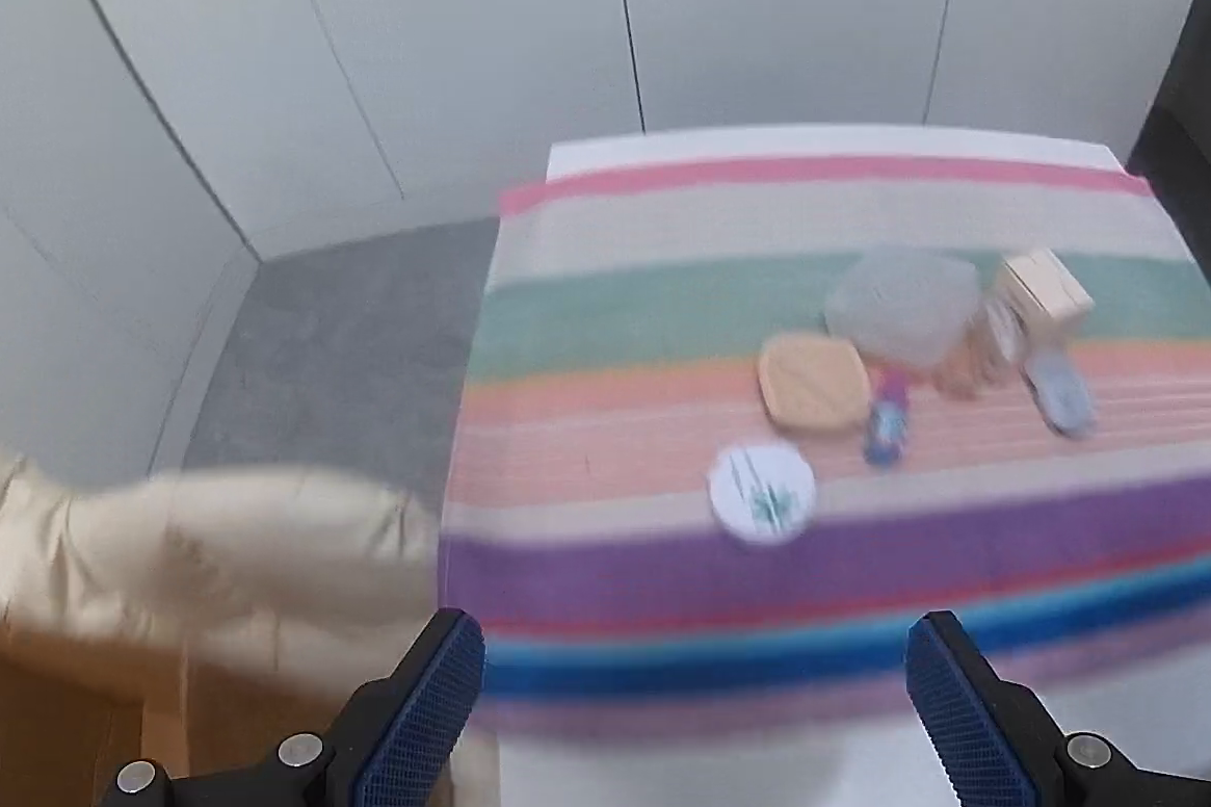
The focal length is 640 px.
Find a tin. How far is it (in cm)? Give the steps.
Position in the image: (762, 492)
Edge pixels: (709, 497), (817, 492)
Apparent size = sqrt((817 - 709)^2 + (497 - 492)^2) = 108 px
Actual size: about 5.7 cm
Distance from the camera = focal length * actual size / apparent size = 640 * 5.7 / 108 = 33.8 cm
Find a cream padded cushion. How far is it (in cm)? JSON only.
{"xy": [178, 549], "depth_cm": 28.7}
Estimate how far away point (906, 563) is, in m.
0.324
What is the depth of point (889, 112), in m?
0.905
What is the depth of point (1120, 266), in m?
0.413
